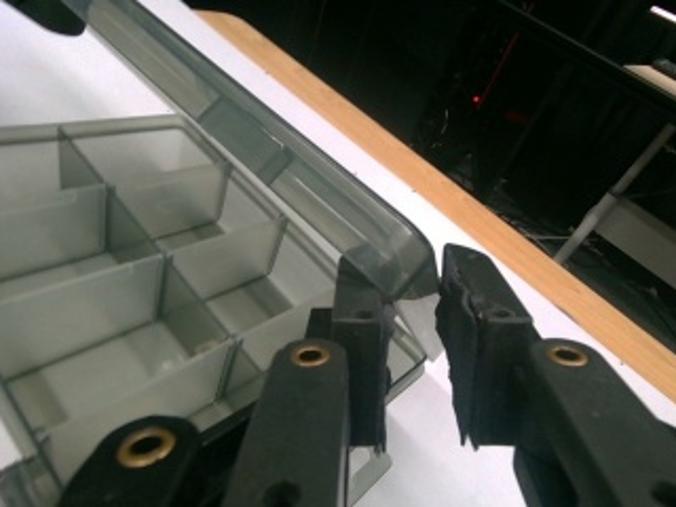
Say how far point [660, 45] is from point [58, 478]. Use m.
1.923
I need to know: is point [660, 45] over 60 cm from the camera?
yes
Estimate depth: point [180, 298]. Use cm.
19.2
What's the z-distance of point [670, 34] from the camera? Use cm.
143.4
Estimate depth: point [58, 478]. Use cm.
12.5
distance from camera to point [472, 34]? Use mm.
1469
